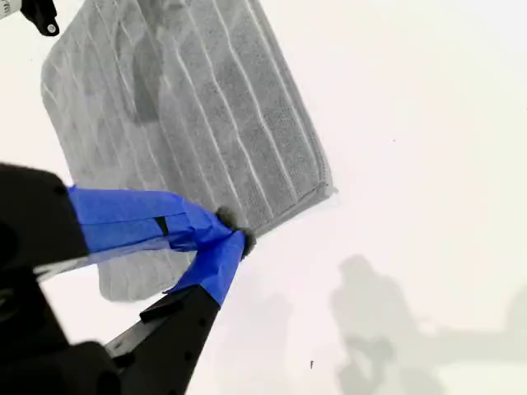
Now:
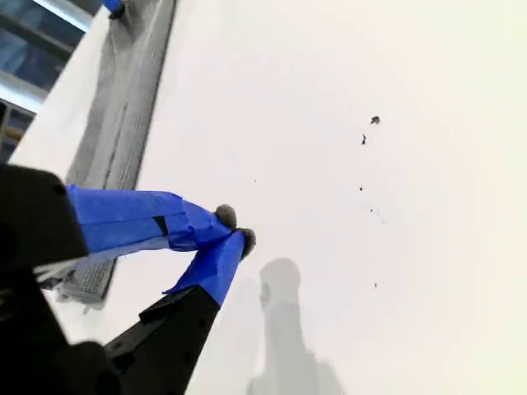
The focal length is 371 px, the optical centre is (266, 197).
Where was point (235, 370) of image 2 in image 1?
[425, 301]
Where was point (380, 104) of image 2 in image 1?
out of view
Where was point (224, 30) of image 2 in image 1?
out of view
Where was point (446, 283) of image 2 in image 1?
out of view
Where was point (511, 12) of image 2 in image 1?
out of view
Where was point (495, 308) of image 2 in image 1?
out of view
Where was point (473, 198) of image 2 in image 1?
out of view
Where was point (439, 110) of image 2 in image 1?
out of view
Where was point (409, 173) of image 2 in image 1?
out of view
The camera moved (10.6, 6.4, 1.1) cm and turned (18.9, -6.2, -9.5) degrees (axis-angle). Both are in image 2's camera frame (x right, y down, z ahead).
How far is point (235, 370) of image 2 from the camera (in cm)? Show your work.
In image 1: (425, 301)
Lens distortion: small
Corrected for the turn = (425, 301) rotated by (-18.9, 6.2, 9.5) degrees = (475, 502)
Parallax in x = 475 - 235 = 240 px
Pixels from centre = 475 - 266 = 209 px
Depth = (focal length * move right - pixels from centre * move ahead) / parallax = (371 * 10.6 - 209 * 1.1) / 240 = (3932.6 - 229.9) / 240 = 3702.7 / 240 = 15.4 cm
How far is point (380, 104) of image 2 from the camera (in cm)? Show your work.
In image 1: out of view, so can't triangulate
Depth by eye ~ 15.4 cm
